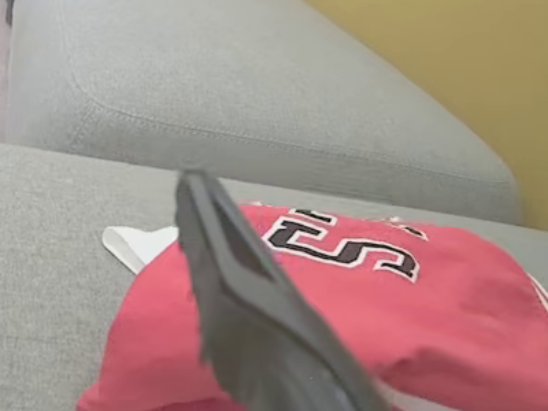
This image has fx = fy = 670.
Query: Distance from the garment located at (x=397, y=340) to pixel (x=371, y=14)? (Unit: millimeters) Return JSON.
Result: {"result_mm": 1112}
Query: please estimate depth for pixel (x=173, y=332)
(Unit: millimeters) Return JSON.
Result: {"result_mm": 246}
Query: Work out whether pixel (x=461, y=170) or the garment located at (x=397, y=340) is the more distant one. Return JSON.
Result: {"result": "pixel (x=461, y=170)"}
